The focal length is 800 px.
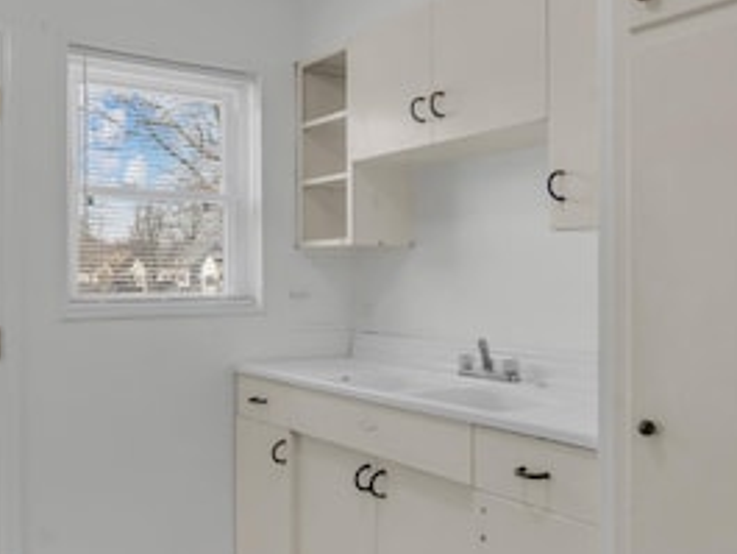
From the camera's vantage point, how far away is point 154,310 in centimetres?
295

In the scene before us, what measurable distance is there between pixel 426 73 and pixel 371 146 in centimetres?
36

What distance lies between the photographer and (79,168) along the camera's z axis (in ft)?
9.53

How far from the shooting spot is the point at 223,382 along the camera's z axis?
3142mm

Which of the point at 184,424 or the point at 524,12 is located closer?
the point at 524,12

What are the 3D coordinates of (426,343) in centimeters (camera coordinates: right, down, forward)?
(21, 26, 308)

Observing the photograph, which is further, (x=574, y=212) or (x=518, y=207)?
(x=518, y=207)

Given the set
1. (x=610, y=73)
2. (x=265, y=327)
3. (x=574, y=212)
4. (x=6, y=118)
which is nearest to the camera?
(x=610, y=73)

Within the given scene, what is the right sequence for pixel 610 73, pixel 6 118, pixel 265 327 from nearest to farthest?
1. pixel 610 73
2. pixel 6 118
3. pixel 265 327

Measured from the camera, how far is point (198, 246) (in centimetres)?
321

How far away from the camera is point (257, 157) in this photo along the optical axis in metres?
3.26

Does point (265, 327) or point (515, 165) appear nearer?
point (515, 165)

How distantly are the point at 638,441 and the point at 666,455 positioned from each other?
0.06 m

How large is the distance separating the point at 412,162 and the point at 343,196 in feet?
1.56

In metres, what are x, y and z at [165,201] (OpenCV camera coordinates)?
(-0.82, -0.30, 3.12)

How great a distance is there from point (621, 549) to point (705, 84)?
2.87 feet

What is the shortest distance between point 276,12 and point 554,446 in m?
2.26

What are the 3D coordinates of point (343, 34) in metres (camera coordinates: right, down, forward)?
(-0.11, -0.95, 3.17)

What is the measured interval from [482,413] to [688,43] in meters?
0.99

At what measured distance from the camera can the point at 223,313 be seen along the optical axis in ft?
10.3

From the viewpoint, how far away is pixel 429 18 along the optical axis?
8.61ft

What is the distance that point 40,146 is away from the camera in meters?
2.72

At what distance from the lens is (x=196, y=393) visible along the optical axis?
307 centimetres
